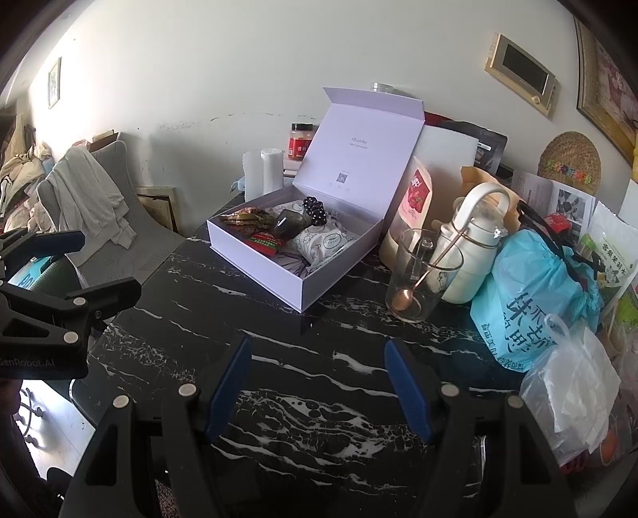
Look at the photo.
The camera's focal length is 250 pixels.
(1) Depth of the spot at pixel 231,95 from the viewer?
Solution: 593 mm
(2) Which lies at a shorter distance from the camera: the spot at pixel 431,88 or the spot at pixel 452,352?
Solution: the spot at pixel 452,352
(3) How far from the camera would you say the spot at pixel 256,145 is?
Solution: 700 mm
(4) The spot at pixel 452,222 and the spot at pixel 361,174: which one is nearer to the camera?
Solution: the spot at pixel 452,222
